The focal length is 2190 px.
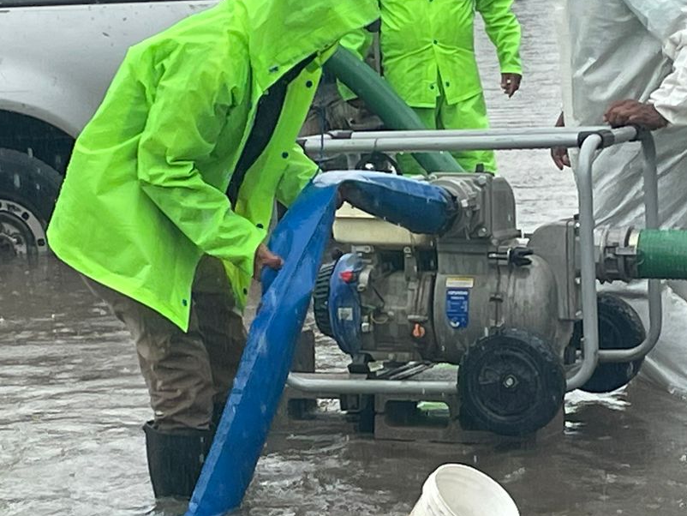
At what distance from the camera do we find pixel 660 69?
676 centimetres

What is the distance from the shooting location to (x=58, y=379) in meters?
7.40

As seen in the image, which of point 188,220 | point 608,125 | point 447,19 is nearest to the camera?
point 188,220

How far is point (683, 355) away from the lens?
264 inches

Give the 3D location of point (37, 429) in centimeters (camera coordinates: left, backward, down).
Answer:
(92, -671, 52)

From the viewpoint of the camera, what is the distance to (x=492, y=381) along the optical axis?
5961 mm

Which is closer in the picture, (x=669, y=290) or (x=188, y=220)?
(x=188, y=220)

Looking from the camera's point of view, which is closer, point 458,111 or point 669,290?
point 669,290

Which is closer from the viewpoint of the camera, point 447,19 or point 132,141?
point 132,141

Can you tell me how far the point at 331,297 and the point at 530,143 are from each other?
726 mm

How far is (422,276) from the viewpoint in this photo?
6.30 metres

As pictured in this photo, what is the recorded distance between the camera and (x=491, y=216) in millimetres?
6216

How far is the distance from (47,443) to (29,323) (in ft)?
6.03

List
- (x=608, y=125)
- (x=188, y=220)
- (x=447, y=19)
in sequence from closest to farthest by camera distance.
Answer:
(x=188, y=220), (x=608, y=125), (x=447, y=19)

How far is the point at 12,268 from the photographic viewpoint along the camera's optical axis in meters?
9.31

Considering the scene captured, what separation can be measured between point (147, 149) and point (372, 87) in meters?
2.76

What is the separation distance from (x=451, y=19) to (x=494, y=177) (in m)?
2.76

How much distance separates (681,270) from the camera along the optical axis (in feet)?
20.1

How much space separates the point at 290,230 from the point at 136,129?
0.46 m

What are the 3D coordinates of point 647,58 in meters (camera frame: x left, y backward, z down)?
(-0.94, -6.76, -0.62)

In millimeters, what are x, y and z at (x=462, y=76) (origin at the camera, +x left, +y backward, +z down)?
(-494, -9076, -751)

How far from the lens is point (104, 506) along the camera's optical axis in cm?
586

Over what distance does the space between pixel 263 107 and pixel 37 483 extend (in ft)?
4.35
